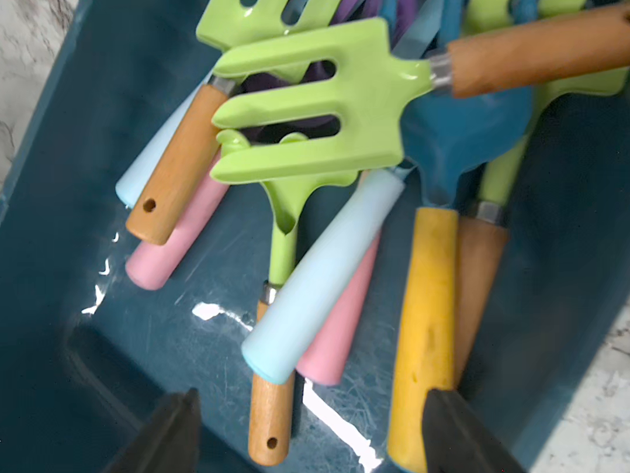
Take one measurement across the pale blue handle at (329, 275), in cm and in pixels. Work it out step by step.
Actual size ≈ 2.2 cm
Edges: (302, 258), (346, 286)
Size in the image = √((346 − 302)² + (286 − 258)²) = 52 px
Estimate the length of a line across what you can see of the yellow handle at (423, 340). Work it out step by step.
Actual size ≈ 2.2 cm
Edges: (398, 338), (453, 344)
Size in the image = √((453 − 398)² + (344 − 338)²) = 55 px
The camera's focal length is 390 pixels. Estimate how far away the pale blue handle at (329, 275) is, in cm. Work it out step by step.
Depth = focal length × actual size ÷ size in the image = 390 × 2.2 ÷ 52 = 16.5 cm
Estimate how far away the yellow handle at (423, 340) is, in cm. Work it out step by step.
Depth = focal length × actual size ÷ size in the image = 390 × 2.2 ÷ 55 = 15.6 cm
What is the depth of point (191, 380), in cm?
23.9
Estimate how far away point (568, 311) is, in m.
0.140
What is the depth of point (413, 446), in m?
0.160
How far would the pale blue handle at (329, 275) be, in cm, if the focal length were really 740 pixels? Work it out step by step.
Depth = focal length × actual size ÷ size in the image = 740 × 2.2 ÷ 52 = 31.3 cm
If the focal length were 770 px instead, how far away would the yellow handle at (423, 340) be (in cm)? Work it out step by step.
Depth = focal length × actual size ÷ size in the image = 770 × 2.2 ÷ 55 = 30.8 cm
